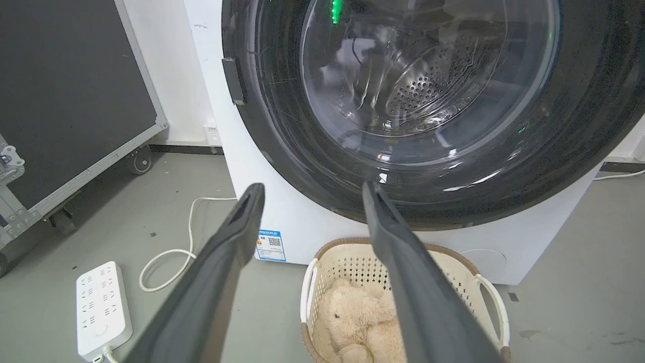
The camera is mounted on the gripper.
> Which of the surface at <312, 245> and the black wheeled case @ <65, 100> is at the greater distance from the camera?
black wheeled case @ <65, 100>
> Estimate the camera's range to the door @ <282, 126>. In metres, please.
0.362
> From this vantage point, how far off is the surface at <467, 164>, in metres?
0.351
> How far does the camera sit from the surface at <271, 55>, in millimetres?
324
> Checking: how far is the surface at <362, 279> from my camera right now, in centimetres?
53.1
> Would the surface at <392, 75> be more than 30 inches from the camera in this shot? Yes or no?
no
